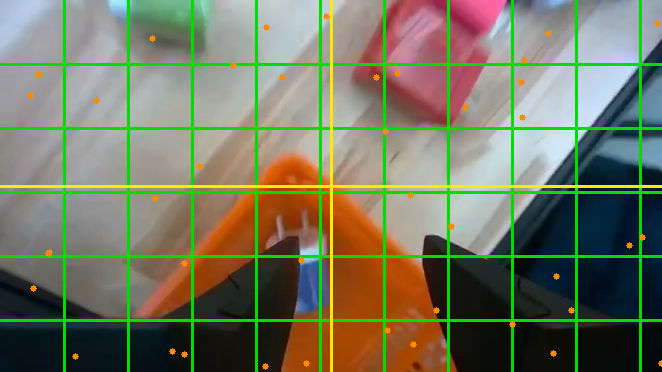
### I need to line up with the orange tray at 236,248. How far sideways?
Left by 0.059 metres

